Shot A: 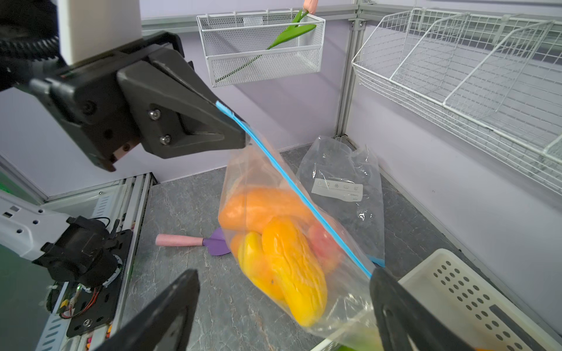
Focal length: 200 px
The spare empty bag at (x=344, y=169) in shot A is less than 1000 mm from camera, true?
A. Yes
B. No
A
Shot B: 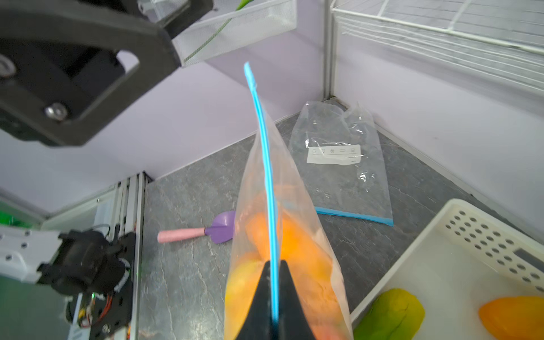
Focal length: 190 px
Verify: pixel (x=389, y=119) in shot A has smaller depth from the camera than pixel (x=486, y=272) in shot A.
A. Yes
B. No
B
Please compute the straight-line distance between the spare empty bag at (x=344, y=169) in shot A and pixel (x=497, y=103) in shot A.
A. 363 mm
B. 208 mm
A
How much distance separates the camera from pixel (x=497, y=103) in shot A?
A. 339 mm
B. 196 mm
A
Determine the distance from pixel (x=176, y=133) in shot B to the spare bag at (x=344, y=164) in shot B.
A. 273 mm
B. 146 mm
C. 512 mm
C
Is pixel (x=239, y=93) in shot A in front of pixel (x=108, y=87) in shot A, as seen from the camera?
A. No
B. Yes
A
